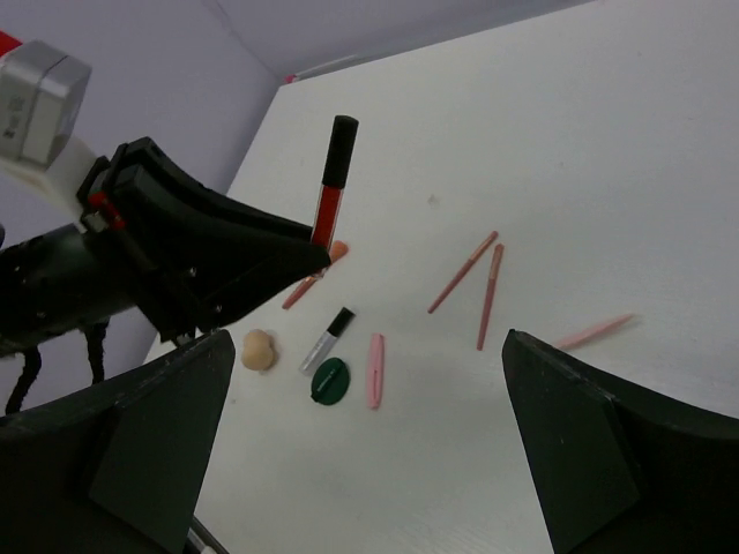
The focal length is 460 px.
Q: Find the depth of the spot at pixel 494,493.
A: about 13.6 in
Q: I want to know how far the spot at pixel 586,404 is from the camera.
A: about 3.6 in
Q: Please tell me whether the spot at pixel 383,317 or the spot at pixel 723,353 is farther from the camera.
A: the spot at pixel 383,317
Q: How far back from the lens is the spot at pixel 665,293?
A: about 13.1 in
